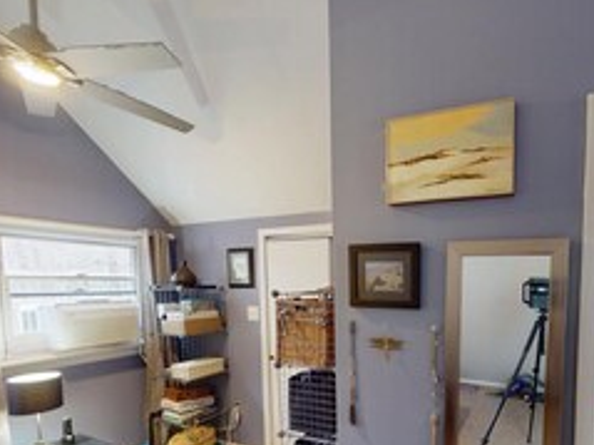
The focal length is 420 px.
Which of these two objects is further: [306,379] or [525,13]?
[306,379]

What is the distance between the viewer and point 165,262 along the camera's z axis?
12.9 ft

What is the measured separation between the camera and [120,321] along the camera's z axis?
356 centimetres

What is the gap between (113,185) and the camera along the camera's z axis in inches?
148

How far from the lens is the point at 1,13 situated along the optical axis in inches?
129

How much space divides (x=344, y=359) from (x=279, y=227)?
1.75 metres

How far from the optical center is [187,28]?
2.55 metres

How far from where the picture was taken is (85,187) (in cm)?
363

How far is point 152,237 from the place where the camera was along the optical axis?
386cm

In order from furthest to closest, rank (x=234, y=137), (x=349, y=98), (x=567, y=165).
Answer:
(x=234, y=137) > (x=349, y=98) > (x=567, y=165)

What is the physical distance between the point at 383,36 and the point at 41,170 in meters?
2.64

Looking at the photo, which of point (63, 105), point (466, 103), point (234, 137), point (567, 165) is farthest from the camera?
point (63, 105)

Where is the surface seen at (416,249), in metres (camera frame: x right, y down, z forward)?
(0.45, 0.10, 1.42)

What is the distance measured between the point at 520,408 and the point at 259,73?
207cm

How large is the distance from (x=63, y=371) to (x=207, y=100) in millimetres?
2119

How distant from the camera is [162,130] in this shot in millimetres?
3232

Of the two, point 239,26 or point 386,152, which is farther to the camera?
point 239,26

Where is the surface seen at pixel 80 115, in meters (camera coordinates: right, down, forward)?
(-1.27, -0.62, 3.60)

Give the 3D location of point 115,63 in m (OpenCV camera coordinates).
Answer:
(-0.58, -0.54, 2.01)

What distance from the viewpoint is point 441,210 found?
54.7 inches

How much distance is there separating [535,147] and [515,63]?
27 centimetres

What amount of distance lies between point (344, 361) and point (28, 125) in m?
2.75

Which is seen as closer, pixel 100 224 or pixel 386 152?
pixel 386 152
